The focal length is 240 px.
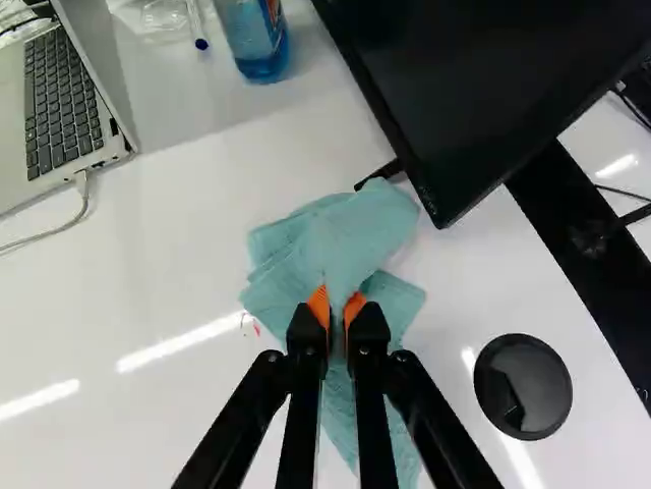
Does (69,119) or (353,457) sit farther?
(69,119)

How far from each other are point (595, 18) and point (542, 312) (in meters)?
0.241

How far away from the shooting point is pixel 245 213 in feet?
0.886

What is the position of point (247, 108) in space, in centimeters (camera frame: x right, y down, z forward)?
(-11.2, -18.5, 30.8)

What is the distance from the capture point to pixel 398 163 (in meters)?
0.248

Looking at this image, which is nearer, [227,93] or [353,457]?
[353,457]

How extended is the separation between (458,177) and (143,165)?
34.2cm

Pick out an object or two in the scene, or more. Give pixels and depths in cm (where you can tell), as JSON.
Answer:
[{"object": "pen", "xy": [197, 26], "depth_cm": 33.0}, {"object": "cable", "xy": [84, 206]}, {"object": "monitor", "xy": [489, 83], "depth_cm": 11.6}, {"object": "laptop", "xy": [71, 112], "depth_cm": 30.0}]

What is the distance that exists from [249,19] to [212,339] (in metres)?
0.332

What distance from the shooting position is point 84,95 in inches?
12.02

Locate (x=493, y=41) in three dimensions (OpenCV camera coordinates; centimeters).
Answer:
(7.0, -9.5, 10.6)

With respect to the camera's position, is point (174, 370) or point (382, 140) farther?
point (382, 140)

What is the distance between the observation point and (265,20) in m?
0.258

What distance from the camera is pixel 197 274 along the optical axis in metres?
0.253

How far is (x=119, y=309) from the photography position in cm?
24.5

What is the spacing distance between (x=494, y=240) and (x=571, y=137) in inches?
6.48

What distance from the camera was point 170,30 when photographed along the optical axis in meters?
0.350

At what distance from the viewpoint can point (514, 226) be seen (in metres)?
0.258
